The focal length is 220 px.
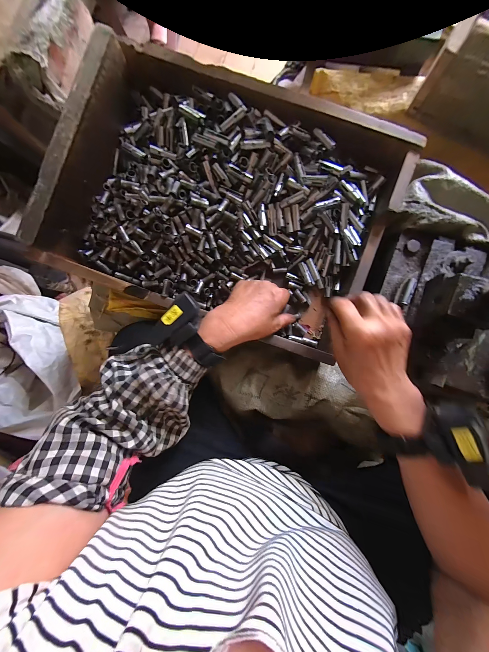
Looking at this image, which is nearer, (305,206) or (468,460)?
(468,460)

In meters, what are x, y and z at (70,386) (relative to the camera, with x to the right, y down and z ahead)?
(-0.401, 0.140, 0.510)

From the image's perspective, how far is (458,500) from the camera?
21.9 centimetres

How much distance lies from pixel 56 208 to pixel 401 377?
1.568 ft

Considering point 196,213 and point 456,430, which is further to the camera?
point 196,213

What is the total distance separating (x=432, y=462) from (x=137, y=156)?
0.532 m

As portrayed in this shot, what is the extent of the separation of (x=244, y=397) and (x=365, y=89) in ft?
1.973

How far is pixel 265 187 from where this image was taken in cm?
31.8

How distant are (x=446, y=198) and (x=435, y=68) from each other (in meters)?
0.197

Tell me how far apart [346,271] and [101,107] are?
1.400ft

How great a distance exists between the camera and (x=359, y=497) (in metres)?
0.508

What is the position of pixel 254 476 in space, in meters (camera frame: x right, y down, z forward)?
(0.015, 0.215, 0.317)

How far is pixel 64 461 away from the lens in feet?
0.694

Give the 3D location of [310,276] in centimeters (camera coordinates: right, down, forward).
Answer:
(10.9, -8.2, 36.4)

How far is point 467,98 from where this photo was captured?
0.345 metres

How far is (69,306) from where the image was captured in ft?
1.940

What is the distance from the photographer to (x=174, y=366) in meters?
0.269

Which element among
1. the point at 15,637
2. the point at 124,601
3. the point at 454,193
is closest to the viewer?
the point at 15,637

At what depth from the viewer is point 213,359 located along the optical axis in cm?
28.0

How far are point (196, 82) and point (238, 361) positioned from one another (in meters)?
0.414

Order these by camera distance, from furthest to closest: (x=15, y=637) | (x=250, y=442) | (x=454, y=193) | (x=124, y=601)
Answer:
(x=250, y=442) → (x=454, y=193) → (x=124, y=601) → (x=15, y=637)

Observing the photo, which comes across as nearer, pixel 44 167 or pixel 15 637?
pixel 15 637

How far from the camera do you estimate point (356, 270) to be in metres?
0.332
